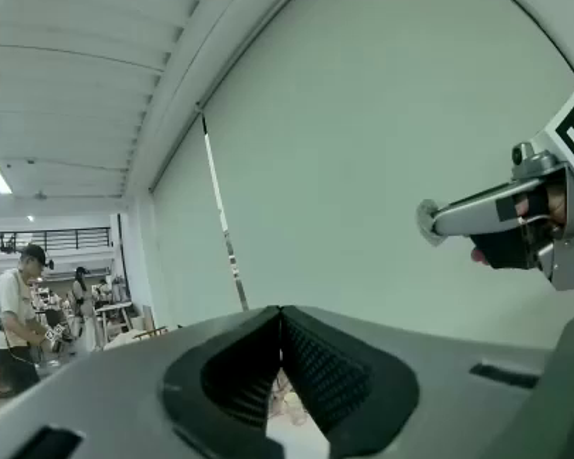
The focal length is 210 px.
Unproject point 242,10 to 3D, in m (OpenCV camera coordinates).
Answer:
(-0.254, -1.308, 0.876)

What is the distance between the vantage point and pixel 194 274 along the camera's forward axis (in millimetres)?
1822

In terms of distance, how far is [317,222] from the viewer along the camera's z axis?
0.924 meters

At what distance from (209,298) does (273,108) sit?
1.488 metres

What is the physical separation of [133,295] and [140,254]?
1.716m

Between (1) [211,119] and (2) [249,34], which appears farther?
(1) [211,119]

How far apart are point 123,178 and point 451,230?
12.099 ft

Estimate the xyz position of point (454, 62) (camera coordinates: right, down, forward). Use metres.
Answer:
(0.562, -0.523, 0.472)

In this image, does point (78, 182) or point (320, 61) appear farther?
point (78, 182)

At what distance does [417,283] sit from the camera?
0.675 metres

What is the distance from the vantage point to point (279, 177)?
3.423ft

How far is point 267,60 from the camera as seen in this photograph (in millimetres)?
998

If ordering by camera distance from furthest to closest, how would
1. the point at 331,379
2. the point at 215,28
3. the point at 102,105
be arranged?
the point at 102,105, the point at 215,28, the point at 331,379

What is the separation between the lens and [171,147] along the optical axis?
6.345 ft

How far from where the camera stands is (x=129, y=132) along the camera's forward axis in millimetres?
1832

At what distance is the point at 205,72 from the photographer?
123.9cm

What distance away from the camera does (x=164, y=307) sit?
96.01 inches

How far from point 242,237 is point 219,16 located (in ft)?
4.708

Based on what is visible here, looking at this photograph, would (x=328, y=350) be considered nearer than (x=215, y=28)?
Yes

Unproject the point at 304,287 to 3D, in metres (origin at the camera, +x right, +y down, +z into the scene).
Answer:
(0.084, 0.276, 1.009)

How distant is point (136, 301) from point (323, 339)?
4.535 meters

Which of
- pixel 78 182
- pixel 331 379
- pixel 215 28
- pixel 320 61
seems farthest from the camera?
pixel 78 182

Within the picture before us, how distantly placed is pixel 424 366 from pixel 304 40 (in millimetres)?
1254
